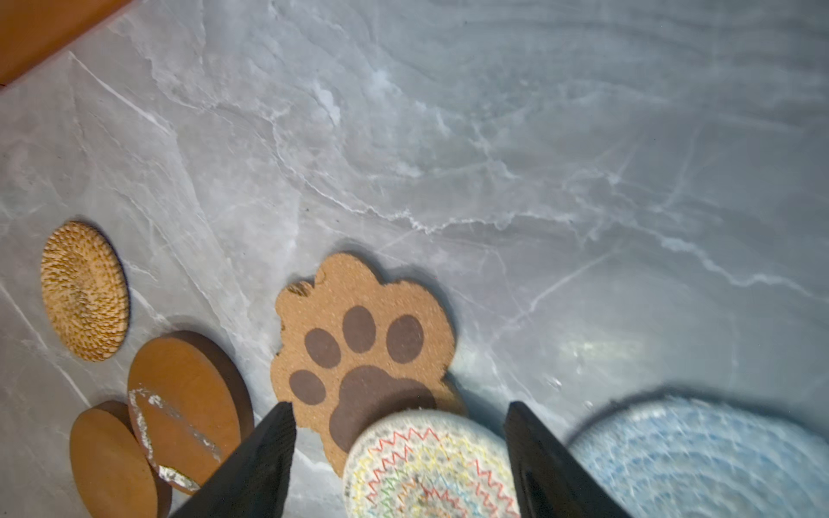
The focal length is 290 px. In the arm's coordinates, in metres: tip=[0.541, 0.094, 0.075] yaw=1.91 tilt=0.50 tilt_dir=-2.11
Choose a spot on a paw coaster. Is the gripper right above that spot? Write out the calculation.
Paw coaster: at (364, 358)
Going straight down, the gripper lands at: (437, 348)
Gap right in the picture ≈ -0.041 m
Gap up in the picture ≈ -0.011 m
Picture right, in the arm's axes = (cos(yaw), sin(yaw)) = (cos(1.91), sin(1.91)) = (-0.333, 0.943)
Picture up, in the arm's axes = (-sin(yaw), cos(yaw)) = (-0.943, -0.333)
Move = gap right · picture right + gap up · picture up = -0.041 · (-0.333, 0.943) + (-0.011) · (-0.943, -0.333) = (0.024, -0.035) m
New position = tip + move = (0.541, 0.094) + (0.024, -0.035) = (0.565, 0.059) m
Distance to move = √(0.024² + (-0.035)²) = 0.042 m
Lined up (within 0.02 m)? 0.042 ≥ 0.02, so no
